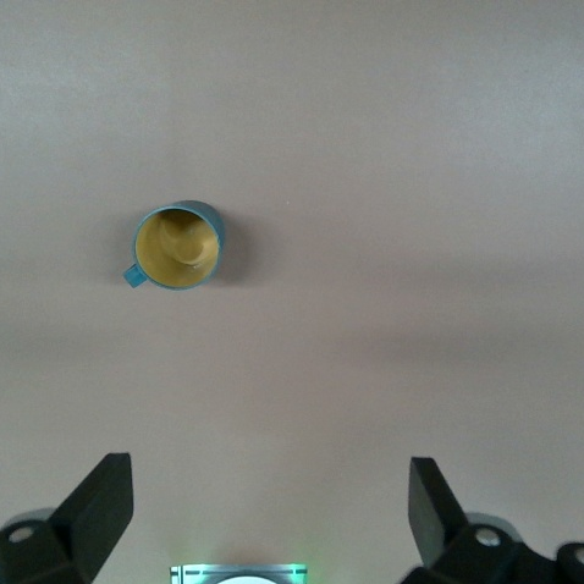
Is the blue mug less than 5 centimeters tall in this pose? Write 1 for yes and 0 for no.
0

